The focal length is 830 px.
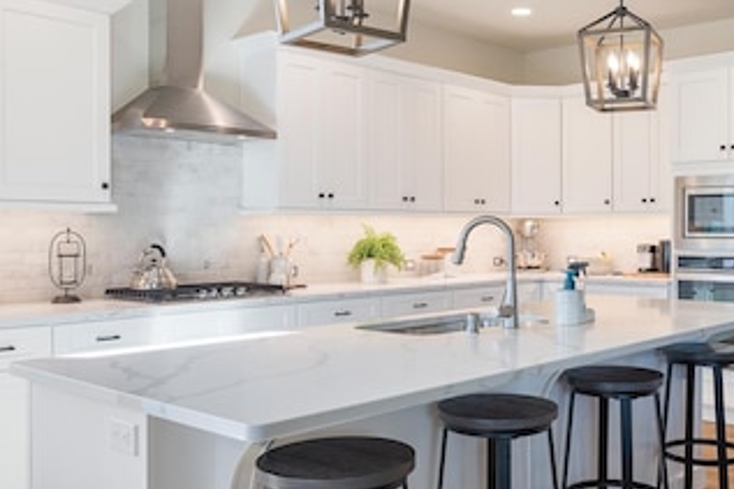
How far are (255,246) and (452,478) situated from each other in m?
2.81

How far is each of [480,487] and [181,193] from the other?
9.05 feet

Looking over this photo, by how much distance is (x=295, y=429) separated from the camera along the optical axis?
1677 mm

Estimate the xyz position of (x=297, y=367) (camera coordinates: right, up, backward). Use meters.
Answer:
(-0.17, -0.32, -2.26)

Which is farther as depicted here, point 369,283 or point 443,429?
point 369,283

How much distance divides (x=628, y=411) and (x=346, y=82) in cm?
317

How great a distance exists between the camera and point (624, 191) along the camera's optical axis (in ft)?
19.1

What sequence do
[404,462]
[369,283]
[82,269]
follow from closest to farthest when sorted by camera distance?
[404,462], [82,269], [369,283]

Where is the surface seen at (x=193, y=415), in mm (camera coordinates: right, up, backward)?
(-336, -341, -1758)

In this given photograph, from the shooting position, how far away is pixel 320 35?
2.31m

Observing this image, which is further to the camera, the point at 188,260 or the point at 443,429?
the point at 188,260

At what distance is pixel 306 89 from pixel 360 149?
511 mm

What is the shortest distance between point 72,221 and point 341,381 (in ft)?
9.34

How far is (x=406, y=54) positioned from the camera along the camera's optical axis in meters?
6.04

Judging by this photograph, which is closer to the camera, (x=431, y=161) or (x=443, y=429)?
(x=443, y=429)

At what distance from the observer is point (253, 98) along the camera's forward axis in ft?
16.6

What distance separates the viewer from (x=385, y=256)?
5.54m

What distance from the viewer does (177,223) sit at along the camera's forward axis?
486 cm

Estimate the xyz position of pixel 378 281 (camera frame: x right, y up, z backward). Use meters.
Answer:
(0.09, -0.24, -5.54)

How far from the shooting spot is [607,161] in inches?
232

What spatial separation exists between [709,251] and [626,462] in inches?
111

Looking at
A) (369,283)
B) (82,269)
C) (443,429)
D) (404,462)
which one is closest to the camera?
(404,462)

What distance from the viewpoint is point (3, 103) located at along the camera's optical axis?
3.94 metres
